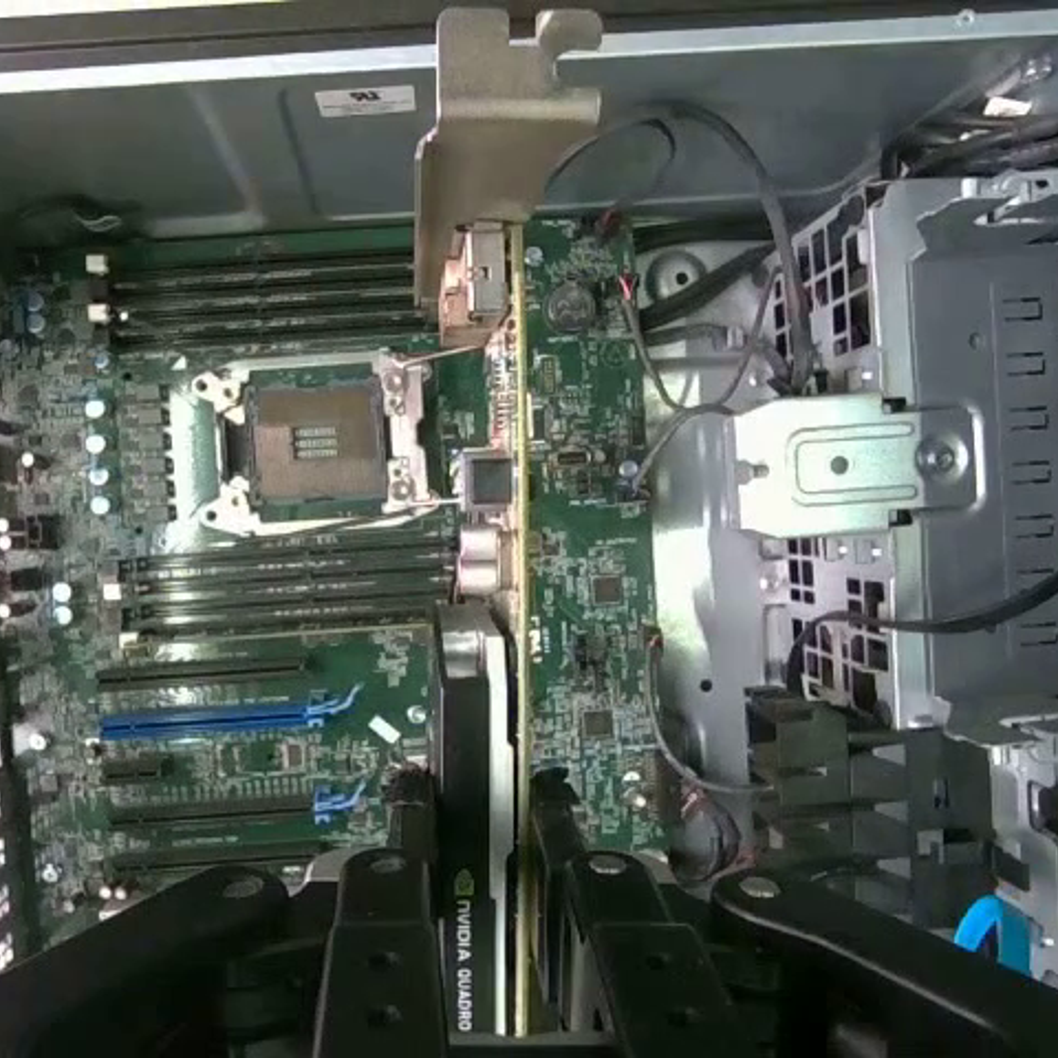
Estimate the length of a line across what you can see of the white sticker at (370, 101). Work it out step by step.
True size ≈ 3.1 cm
Edge pixels: (316, 105), (415, 98)
Size in the image = √((415 - 316)² + (105 - 98)²) = 99 px
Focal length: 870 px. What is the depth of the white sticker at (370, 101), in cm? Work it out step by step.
Distance from the camera = focal length · true size / size in the image = 870 · 3.1 / 99 = 27.2 cm
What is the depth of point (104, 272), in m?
0.355
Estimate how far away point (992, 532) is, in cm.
30.5
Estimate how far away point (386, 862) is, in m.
0.111
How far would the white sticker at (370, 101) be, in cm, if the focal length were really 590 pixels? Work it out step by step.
Distance from the camera = focal length · true size / size in the image = 590 · 3.1 / 99 = 18.5 cm
